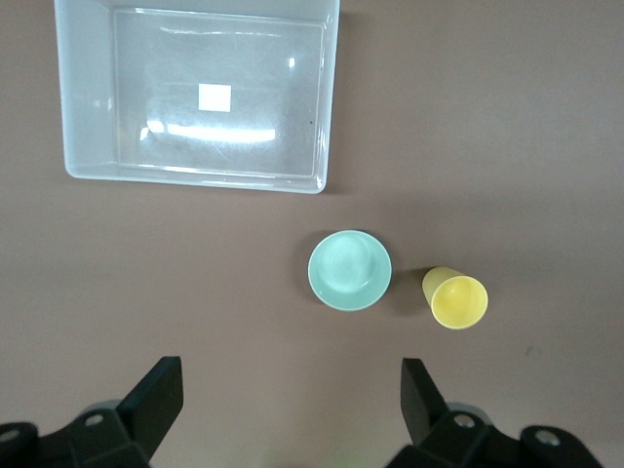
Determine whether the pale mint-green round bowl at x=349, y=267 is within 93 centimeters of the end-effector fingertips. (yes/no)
Yes.
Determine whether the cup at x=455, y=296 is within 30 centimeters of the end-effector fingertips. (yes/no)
No.
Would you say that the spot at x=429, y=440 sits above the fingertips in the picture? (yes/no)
No.
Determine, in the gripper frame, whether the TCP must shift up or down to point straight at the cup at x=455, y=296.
Down.
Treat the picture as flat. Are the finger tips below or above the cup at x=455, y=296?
Below.
